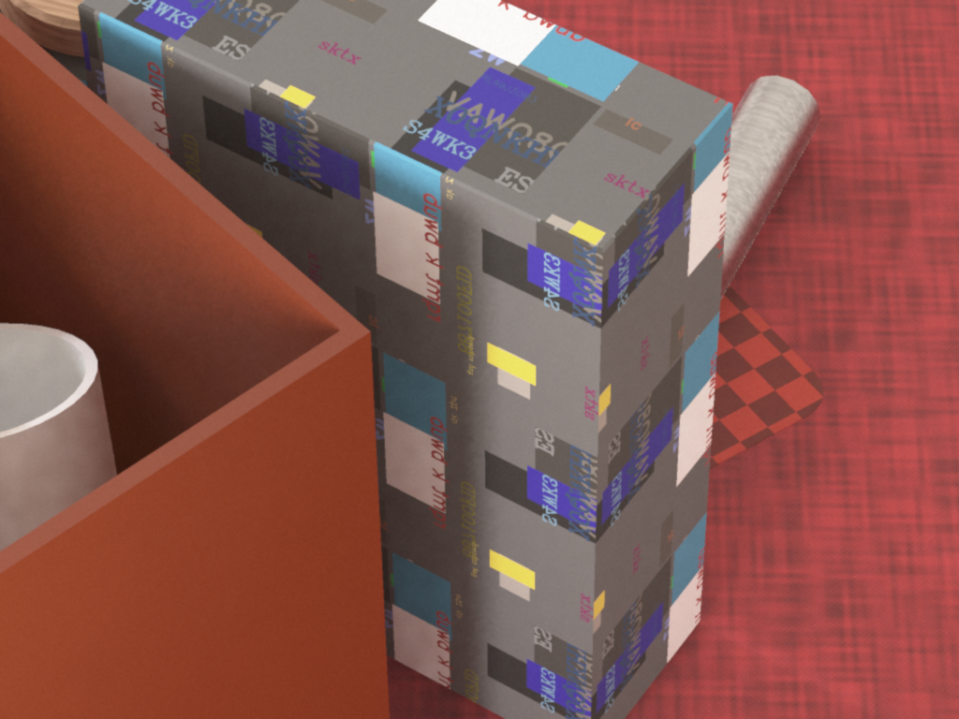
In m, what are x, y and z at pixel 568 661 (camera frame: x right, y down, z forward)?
(0.025, 0.085, 0.983)

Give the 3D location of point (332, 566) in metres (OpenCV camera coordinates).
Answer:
(-0.037, 0.053, 0.884)

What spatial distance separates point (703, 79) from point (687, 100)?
1.057 ft

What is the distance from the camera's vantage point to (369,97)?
884mm

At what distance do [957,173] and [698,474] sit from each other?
0.756ft

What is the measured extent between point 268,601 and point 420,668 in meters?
0.168

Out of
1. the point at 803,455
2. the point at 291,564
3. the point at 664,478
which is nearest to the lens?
the point at 291,564

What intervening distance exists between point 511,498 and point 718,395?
0.178 meters

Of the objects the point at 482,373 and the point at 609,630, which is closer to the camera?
the point at 482,373

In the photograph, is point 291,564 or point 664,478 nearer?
point 291,564

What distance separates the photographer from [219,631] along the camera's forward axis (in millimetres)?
864

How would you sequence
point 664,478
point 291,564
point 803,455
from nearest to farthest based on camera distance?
point 291,564 < point 664,478 < point 803,455

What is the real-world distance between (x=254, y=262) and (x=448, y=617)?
18.8cm

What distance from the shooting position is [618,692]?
100.8 centimetres

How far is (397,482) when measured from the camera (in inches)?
38.28

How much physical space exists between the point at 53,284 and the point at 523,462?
14.3 centimetres

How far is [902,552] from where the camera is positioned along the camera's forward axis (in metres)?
1.065

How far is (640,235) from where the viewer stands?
0.865 metres

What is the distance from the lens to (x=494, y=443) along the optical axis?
3.055ft

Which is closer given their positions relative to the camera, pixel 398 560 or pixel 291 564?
pixel 291 564

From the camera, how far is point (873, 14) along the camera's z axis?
122.2 cm

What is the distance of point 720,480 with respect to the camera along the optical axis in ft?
3.557

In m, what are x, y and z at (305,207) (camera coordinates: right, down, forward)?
(-0.045, -0.040, 0.909)
